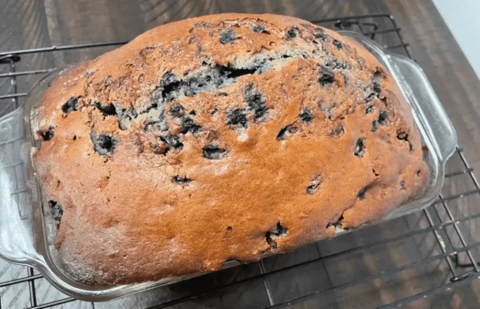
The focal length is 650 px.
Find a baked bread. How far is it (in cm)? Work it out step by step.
Location: (218, 148)
Edge pixels: (40, 180), (411, 114)
Size in the image = sqrt((411 - 40)^2 + (180 - 114)^2) = 377 px
True size ≈ 20.5 cm
Depth = focal length * true size / size in the image = 650 * 20.5 / 377 = 35.3 cm
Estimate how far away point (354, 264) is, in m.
0.46
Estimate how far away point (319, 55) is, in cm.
37.4
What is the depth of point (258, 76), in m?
0.35
